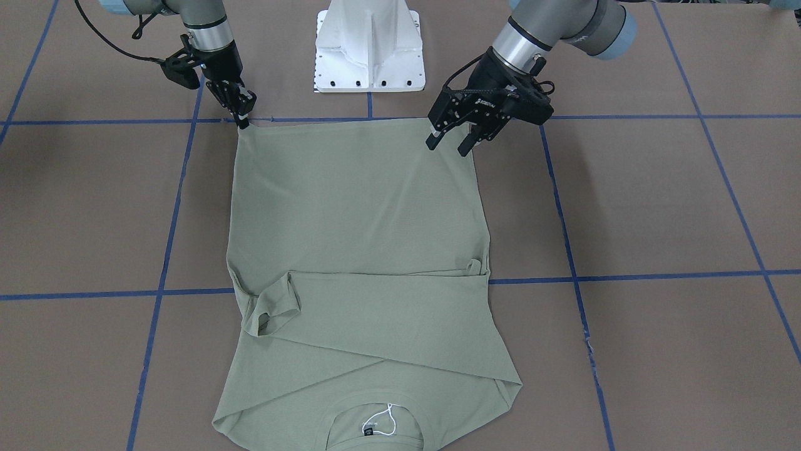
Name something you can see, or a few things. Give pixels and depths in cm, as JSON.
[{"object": "olive green long-sleeve shirt", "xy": [358, 267], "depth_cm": 84.3}]
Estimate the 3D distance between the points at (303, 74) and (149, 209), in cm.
46.6
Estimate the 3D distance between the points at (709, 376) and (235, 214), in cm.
94.9
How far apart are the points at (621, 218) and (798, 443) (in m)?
0.484
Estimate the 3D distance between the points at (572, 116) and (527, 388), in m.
0.636
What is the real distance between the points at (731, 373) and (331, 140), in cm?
90.9
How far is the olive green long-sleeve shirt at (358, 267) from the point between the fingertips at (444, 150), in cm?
28.2
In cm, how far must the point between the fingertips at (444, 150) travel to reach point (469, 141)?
4.5
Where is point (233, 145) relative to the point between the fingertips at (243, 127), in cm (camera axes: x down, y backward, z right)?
3.6, -1.1, -2.7
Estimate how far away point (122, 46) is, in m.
1.074
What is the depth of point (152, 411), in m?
0.726
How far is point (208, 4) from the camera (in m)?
0.724
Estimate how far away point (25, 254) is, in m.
0.830
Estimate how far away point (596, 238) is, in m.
0.899
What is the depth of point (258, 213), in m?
0.884
